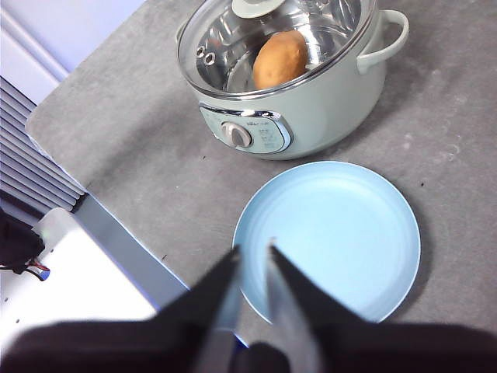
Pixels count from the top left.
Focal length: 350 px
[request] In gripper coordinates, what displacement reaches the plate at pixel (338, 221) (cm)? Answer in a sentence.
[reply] In the gripper's frame, the offset from the fingertips to the plate at pixel (338, 221) is 9.7 cm to the right, 11.1 cm down and 24.4 cm forward.
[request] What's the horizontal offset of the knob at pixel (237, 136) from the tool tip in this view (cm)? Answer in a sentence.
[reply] The TCP must translate sideways to align with the knob at pixel (237, 136), by 2.0 cm to the left.
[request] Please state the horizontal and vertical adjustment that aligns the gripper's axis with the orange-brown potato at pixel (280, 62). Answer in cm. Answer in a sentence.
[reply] The sideways and vertical offset from the gripper's axis to the orange-brown potato at pixel (280, 62) is 3.3 cm to the right and 5.7 cm up.
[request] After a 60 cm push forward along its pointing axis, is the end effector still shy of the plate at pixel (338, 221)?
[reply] No.
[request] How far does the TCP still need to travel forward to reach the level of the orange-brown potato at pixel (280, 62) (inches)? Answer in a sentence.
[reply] Counting only the direction the gripper points, the orange-brown potato at pixel (280, 62) is ahead of the jaw tips by 13.3 in.
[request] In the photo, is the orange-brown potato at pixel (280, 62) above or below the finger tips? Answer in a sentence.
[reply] In the photo, the orange-brown potato at pixel (280, 62) is above the finger tips.
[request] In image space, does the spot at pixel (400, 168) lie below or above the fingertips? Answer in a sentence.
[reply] In the image, the spot at pixel (400, 168) is above the fingertips.
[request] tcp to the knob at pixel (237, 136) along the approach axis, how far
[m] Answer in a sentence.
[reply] In the pointing direction, the distance still to close between the jaws and the knob at pixel (237, 136) is 0.283 m.
